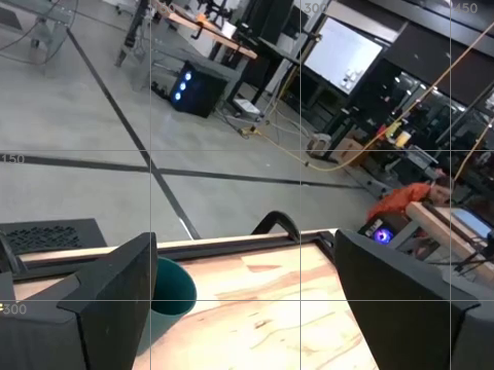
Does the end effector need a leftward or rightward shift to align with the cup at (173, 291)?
Left.
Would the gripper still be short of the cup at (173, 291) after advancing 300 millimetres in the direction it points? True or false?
False.
